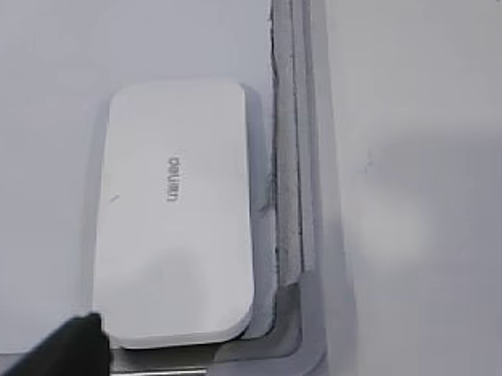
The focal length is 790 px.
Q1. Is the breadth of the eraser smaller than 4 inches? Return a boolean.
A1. True

